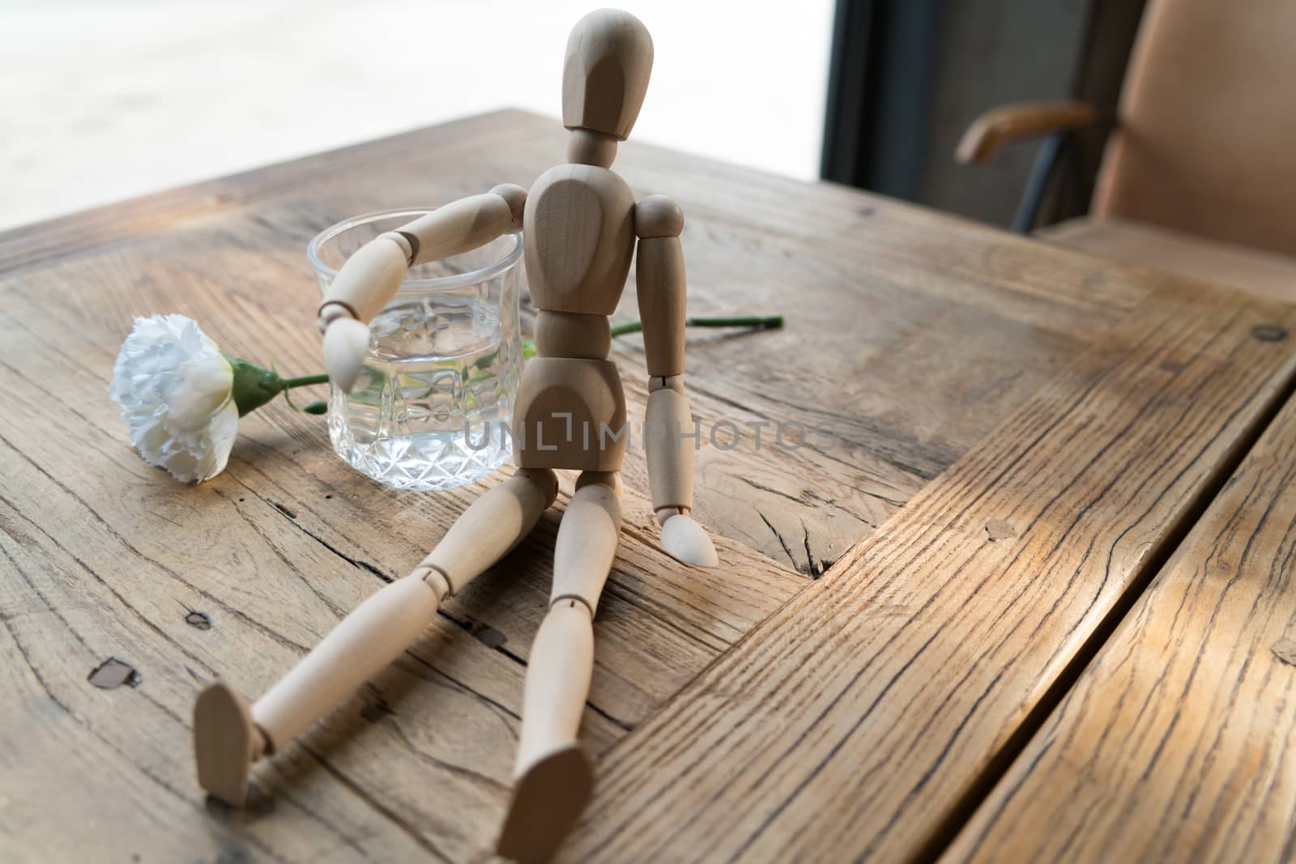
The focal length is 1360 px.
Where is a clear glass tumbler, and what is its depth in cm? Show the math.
Pixel: (431, 362)
Edge pixels: (428, 211), (428, 488)
Size in the image = 488 - 211 = 277 px
Real size ≈ 10.6 cm
Depth = focal length * real size / size in the image = 1360 * 10.6 / 277 = 52.0 cm
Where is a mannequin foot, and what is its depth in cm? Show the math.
Pixel: (224, 742)
Edge pixels: (218, 682), (231, 803)
Size in the image = sqrt((231 - 218)^2 + (803 - 682)^2) = 122 px
Real size ≈ 3.5 cm
Depth = focal length * real size / size in the image = 1360 * 3.5 / 122 = 39.0 cm
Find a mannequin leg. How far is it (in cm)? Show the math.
Pixel: (362, 637)
Edge pixels: (198, 775), (554, 477)
Size in the image = sqrt((554 - 198)^2 + (775 - 477)^2) = 464 px
Real size ≈ 14.1 cm
Depth = focal length * real size / size in the image = 1360 * 14.1 / 464 = 41.3 cm
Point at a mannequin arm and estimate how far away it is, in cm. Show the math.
Pixel: (667, 380)
Edge pixels: (654, 196), (684, 561)
Size in the image = sqrt((684 - 654)^2 + (561 - 196)^2) = 366 px
Real size ≈ 12.7 cm
Depth = focal length * real size / size in the image = 1360 * 12.7 / 366 = 47.2 cm
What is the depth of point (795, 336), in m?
0.666
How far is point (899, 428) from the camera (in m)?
0.587
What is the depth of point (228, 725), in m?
0.385
